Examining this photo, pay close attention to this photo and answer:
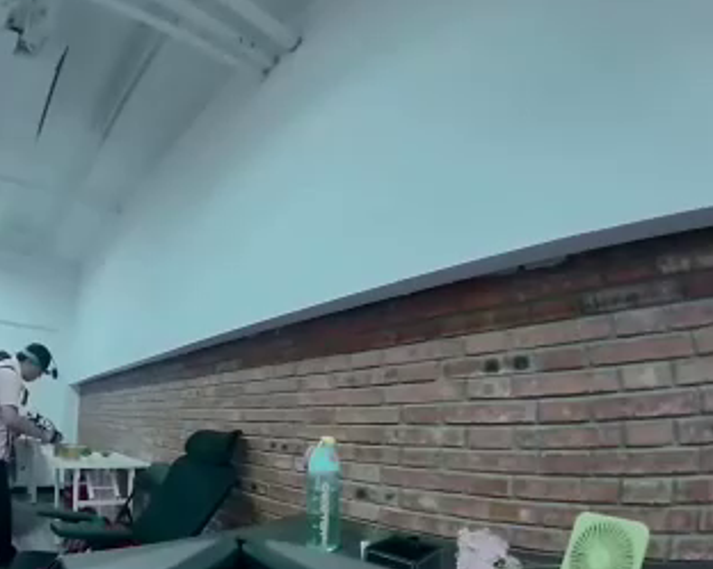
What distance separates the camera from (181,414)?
1.697m

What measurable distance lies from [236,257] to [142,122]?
175.9 centimetres

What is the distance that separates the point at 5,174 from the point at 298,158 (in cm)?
308.3

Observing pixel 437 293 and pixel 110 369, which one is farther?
pixel 110 369

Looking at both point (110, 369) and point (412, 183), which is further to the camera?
point (110, 369)

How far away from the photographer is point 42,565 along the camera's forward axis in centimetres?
62.7

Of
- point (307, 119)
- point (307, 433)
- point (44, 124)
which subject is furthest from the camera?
point (44, 124)

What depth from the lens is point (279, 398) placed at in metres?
1.299

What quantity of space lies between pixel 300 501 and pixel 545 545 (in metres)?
0.803

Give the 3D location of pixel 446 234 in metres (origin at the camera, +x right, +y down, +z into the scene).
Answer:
(0.232, -0.131, 0.941)

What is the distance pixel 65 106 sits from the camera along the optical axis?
78.77 inches

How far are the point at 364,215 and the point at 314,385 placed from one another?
1.990 feet

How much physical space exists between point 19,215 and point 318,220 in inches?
155.21

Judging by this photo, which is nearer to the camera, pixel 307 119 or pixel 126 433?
pixel 307 119

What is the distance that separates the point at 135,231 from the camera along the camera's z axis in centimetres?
257.1

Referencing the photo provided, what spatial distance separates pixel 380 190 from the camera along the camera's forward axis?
1114 millimetres

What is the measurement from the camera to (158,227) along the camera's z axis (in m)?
2.224

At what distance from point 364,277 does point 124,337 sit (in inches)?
84.70

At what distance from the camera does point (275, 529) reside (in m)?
0.790

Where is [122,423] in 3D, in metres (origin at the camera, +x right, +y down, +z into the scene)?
(-1.899, 1.091, 2.226)

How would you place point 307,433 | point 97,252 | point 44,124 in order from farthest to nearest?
1. point 97,252
2. point 44,124
3. point 307,433

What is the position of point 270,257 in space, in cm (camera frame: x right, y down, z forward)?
(-32.6, -11.4, 134.4)

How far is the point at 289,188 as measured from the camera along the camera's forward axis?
4.568ft
